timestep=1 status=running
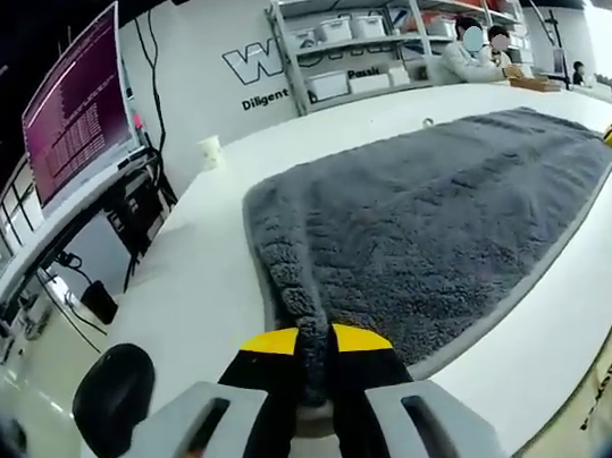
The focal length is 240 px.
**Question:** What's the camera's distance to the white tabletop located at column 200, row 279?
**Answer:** 20.7 centimeters

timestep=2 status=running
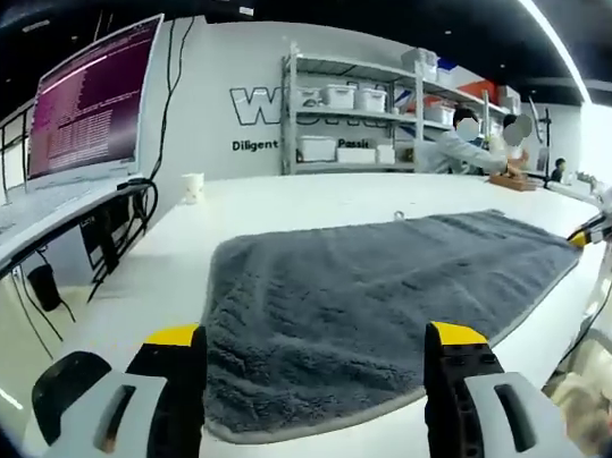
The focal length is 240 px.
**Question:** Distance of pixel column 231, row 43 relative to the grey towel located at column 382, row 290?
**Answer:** 298.7 centimeters

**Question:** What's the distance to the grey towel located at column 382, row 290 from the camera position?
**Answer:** 23.9 centimeters

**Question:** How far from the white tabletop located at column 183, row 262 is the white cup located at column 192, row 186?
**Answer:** 37.7 centimeters

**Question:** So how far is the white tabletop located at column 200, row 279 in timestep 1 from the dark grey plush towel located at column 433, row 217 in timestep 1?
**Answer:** 20.8 centimeters

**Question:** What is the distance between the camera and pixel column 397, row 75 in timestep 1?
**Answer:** 213.2 centimeters

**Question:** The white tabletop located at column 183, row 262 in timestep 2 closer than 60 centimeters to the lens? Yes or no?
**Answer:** yes

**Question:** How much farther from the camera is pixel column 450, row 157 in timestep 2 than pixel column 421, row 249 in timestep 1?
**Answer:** 145.6 centimeters

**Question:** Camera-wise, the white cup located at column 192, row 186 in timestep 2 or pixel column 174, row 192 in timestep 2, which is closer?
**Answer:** the white cup located at column 192, row 186 in timestep 2

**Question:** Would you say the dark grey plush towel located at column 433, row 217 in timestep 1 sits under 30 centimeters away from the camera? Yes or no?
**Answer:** yes

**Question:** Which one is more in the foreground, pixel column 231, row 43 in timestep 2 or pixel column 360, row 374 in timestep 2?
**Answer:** pixel column 360, row 374 in timestep 2

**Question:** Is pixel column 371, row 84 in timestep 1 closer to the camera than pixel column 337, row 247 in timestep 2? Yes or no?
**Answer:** no

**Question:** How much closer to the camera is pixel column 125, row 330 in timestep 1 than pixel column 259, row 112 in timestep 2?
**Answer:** 228.7 centimeters

